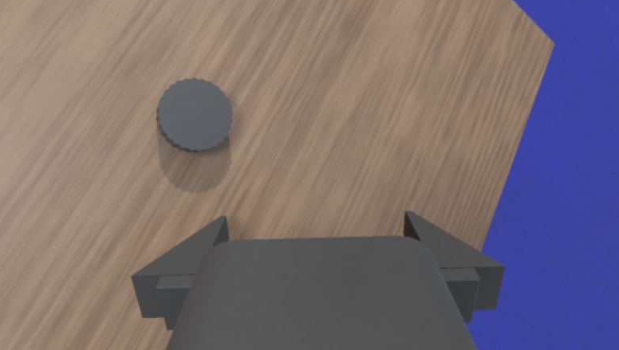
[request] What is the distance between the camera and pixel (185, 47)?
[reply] About 7.1 inches
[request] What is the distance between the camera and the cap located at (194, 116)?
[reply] About 6.6 inches
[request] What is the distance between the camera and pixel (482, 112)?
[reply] About 10.2 inches
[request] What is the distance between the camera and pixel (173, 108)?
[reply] About 6.5 inches
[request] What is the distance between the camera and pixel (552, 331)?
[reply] About 11.0 inches
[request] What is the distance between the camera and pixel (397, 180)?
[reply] About 8.9 inches
